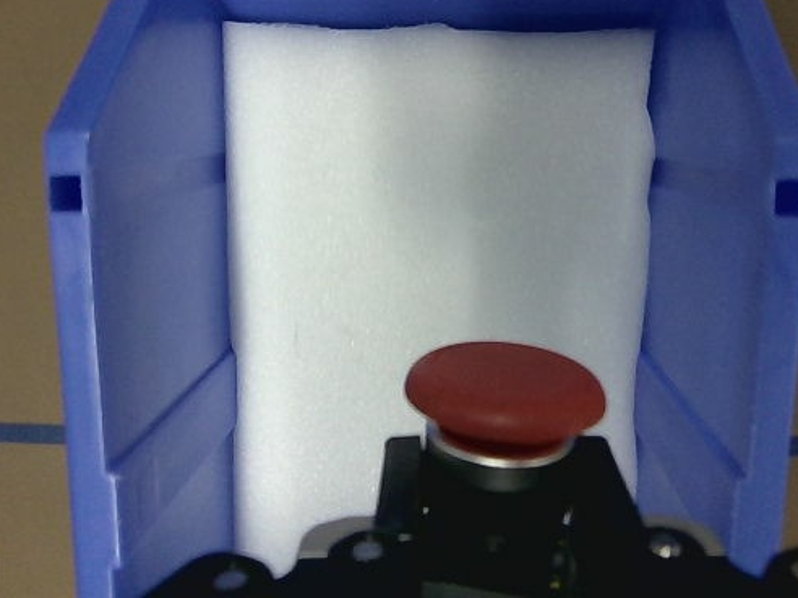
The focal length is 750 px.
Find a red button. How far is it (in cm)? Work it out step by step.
Pixel: (503, 399)
Endpoints: (411, 400), (604, 400)
Span in pixels = 604 − 411 = 193 px
Real span ≈ 3.8 cm
Depth = focal length × real span / span in pixels = 750 × 3.8 / 193 = 14.8 cm
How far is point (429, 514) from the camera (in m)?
0.140
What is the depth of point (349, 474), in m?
0.323
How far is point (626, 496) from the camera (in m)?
0.132
